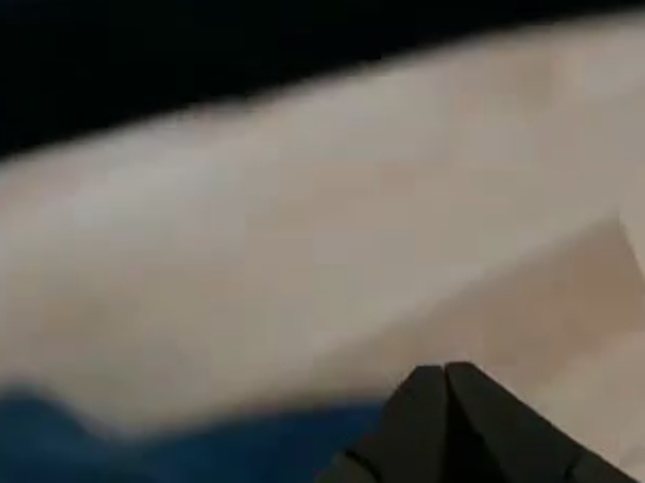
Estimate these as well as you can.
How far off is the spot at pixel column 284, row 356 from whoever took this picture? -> 9.5 inches
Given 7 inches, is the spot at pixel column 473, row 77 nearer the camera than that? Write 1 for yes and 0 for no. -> 0
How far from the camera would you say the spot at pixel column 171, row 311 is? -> 9.3 inches
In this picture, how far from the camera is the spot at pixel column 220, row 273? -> 9.4 inches
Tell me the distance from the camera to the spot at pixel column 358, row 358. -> 9.7 inches
